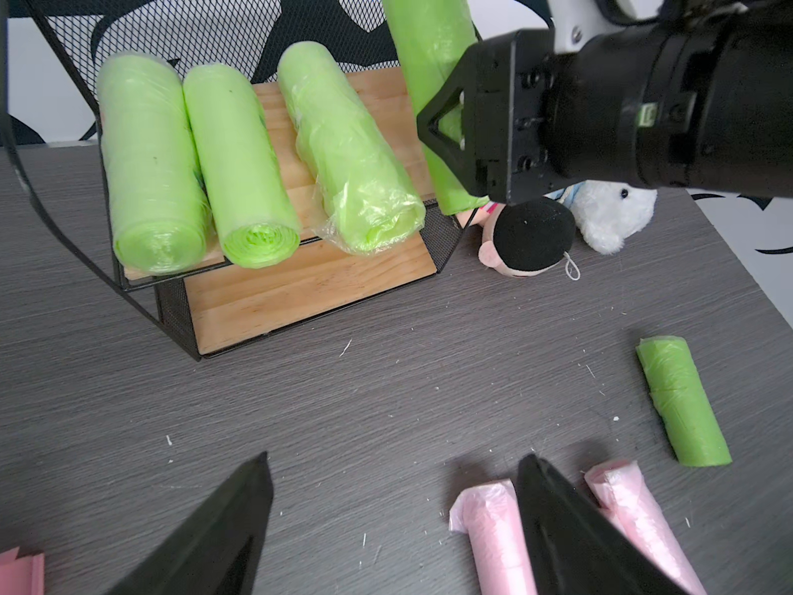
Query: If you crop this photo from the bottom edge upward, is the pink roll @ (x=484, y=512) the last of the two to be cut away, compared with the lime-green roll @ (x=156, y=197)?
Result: no
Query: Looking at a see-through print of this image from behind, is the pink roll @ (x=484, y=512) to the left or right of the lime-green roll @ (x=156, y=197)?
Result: left
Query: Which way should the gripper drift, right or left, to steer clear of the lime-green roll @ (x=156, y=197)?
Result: right
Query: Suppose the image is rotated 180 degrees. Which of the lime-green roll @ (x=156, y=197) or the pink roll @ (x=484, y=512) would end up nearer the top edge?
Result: the pink roll
